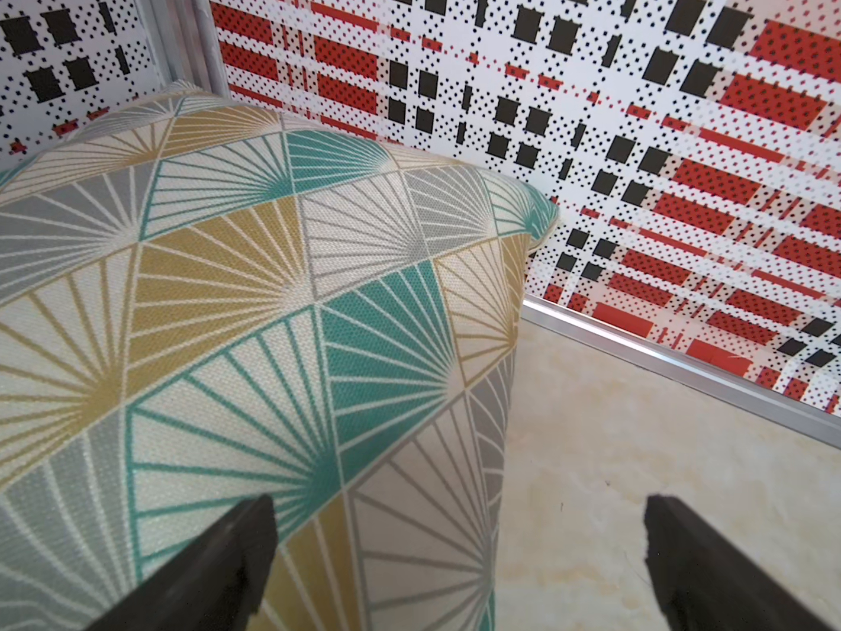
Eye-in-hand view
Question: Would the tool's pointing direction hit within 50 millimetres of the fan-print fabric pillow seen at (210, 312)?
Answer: No

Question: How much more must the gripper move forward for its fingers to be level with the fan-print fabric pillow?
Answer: Roughly 81 millimetres

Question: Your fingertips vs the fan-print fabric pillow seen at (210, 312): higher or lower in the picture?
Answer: Lower

